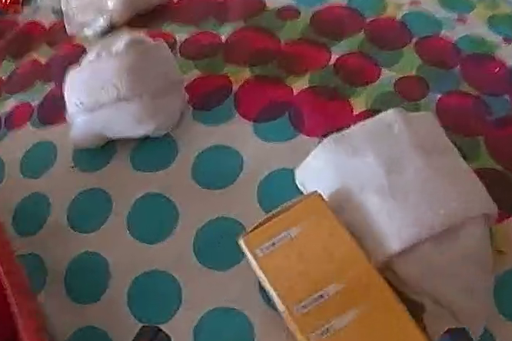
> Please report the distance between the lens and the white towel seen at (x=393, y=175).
Around 153 mm
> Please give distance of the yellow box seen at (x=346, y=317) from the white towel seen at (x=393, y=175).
Around 49 mm
